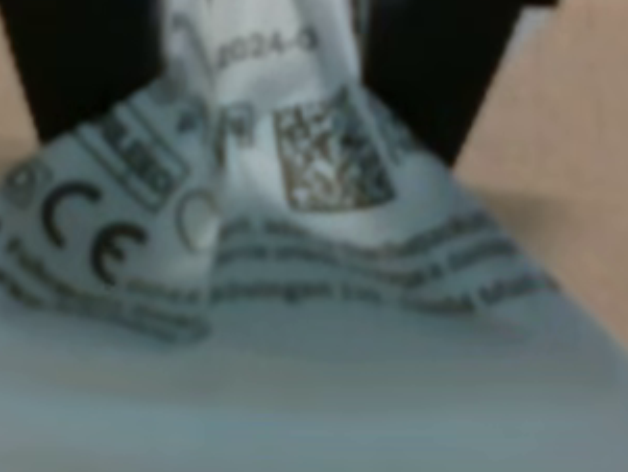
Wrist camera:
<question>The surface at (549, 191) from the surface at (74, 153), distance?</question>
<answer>Looks like 6.4cm.</answer>
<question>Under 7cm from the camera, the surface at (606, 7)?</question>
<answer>nope</answer>
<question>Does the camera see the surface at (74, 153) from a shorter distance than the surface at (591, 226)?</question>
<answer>yep</answer>
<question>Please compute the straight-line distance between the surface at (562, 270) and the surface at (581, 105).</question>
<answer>That's roughly 2.7cm.</answer>
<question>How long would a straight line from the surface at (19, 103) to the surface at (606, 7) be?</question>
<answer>I'd say 7.4cm.</answer>
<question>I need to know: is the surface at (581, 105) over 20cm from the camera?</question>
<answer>nope</answer>
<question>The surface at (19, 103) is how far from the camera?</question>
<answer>About 14.5cm from the camera.</answer>
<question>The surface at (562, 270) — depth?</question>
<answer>Around 13.5cm.</answer>
